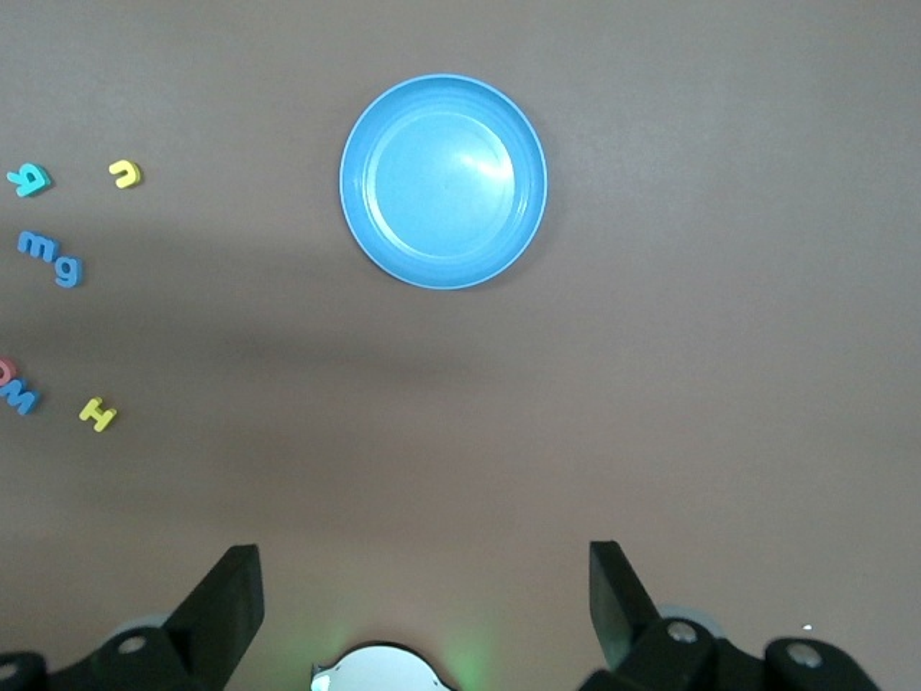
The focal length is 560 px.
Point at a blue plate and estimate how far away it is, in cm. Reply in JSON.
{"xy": [442, 176], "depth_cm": 54.1}
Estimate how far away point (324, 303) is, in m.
0.586
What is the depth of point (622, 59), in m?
0.512
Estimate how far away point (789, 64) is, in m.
0.504
